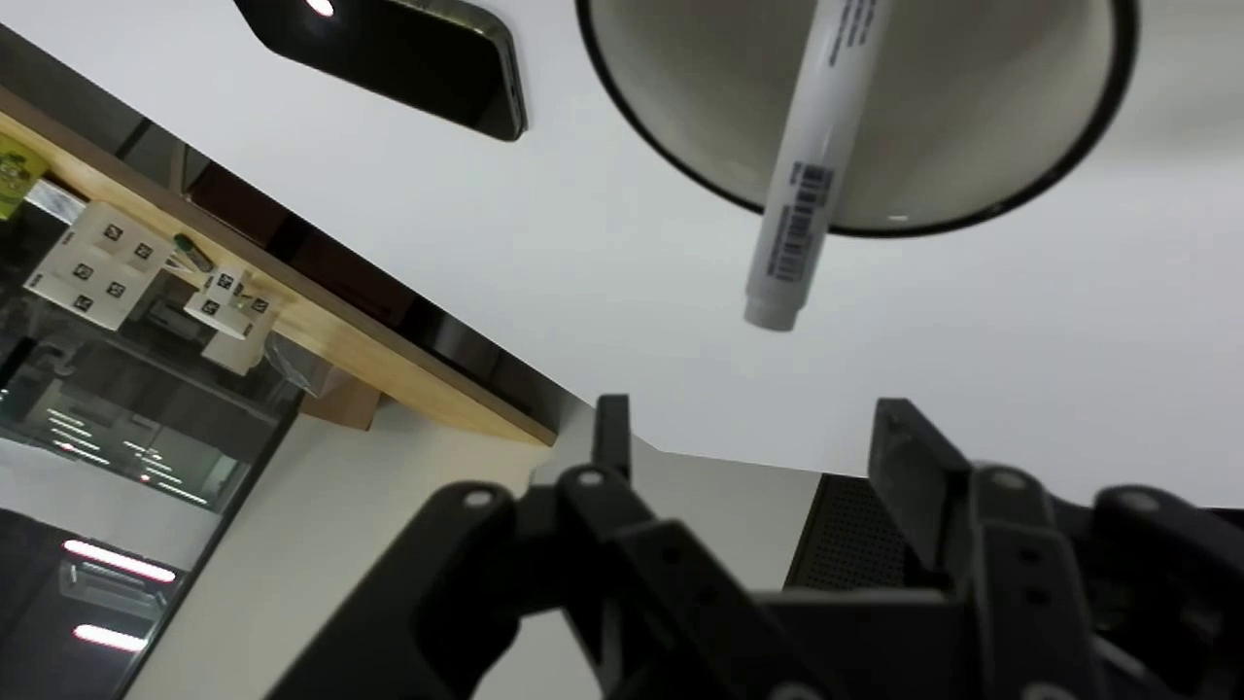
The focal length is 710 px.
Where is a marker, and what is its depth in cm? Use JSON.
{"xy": [831, 50], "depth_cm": 14.7}
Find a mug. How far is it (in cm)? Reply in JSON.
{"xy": [1004, 71], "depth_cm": 12.9}
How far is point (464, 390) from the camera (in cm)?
138.5
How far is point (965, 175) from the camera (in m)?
0.144
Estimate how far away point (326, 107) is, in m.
0.414
